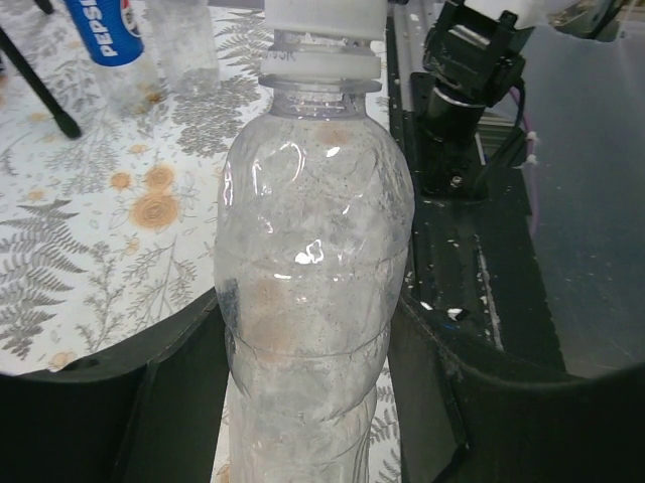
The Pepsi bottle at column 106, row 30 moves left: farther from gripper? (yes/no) yes
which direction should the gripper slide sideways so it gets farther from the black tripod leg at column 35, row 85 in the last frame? right
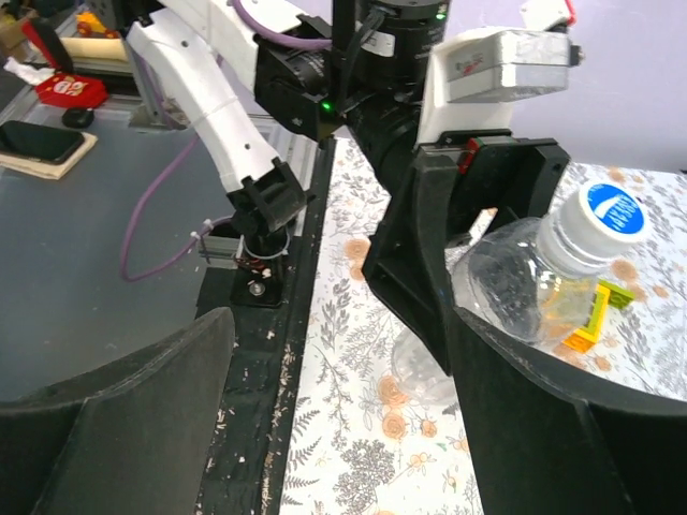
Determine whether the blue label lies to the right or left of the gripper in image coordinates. right
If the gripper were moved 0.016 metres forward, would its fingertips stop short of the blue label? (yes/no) yes
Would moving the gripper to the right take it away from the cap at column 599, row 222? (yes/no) no
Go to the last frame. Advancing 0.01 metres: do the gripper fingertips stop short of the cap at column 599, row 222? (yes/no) yes
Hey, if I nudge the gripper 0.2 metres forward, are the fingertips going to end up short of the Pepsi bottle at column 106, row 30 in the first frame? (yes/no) yes
